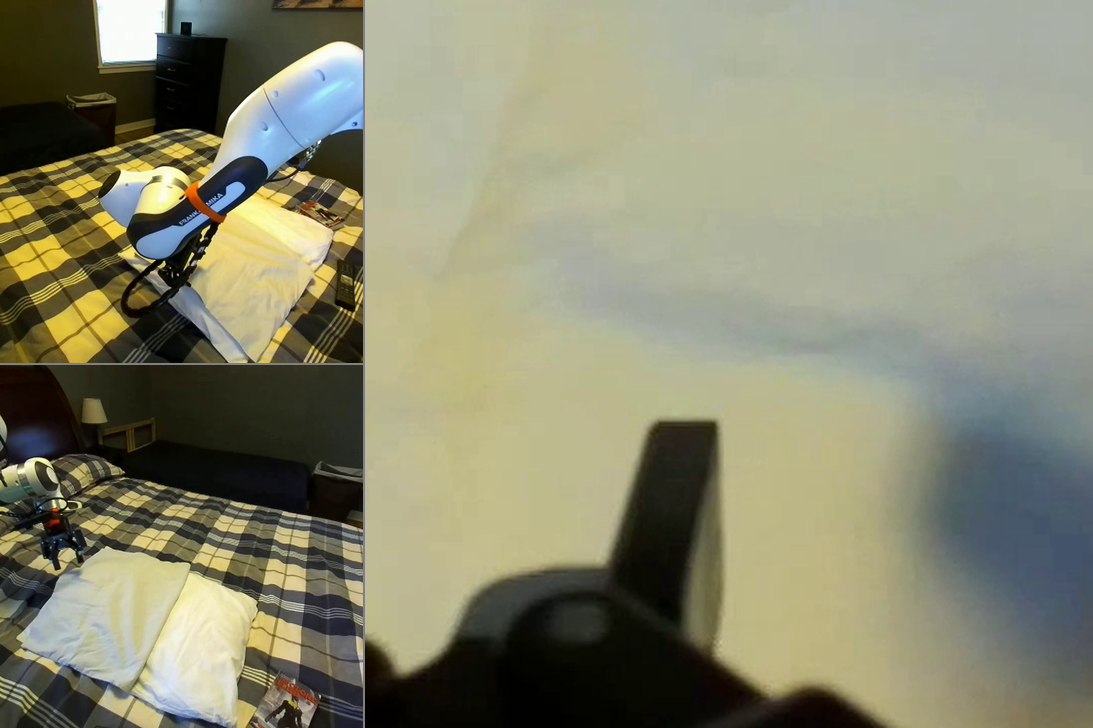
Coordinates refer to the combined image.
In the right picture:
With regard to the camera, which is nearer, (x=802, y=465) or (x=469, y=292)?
(x=802, y=465)

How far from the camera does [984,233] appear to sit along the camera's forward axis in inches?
8.63

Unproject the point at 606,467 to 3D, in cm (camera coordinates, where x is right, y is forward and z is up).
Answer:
(-1.8, 22.5, -1.5)

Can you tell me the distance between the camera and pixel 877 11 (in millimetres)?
238

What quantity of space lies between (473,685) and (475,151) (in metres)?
0.150

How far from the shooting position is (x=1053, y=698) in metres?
0.198

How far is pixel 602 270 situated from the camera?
0.774ft

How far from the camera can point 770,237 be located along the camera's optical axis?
0.228 meters

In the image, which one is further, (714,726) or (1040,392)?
(1040,392)

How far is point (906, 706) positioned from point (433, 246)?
0.109 metres

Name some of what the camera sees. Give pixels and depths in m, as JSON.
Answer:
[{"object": "cover", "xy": [435, 100], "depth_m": 0.260}]

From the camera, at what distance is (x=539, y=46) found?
25.6 cm

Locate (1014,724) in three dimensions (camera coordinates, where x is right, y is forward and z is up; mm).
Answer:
(38, 199, -48)

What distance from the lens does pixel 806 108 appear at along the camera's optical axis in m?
0.234

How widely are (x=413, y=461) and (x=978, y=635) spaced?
0.310 feet

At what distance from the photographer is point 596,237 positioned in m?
0.238

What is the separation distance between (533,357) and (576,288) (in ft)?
0.042

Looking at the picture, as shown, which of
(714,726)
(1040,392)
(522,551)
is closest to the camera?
(714,726)
